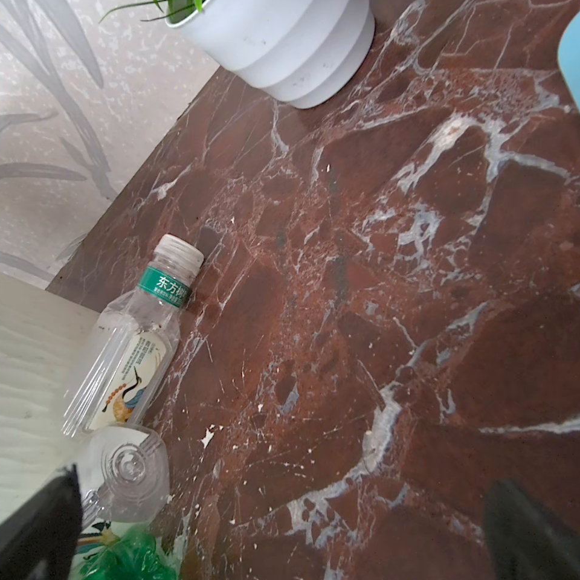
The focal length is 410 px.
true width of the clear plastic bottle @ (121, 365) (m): 0.063
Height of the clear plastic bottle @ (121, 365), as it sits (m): 0.060
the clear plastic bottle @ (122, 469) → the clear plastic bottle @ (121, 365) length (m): 0.069
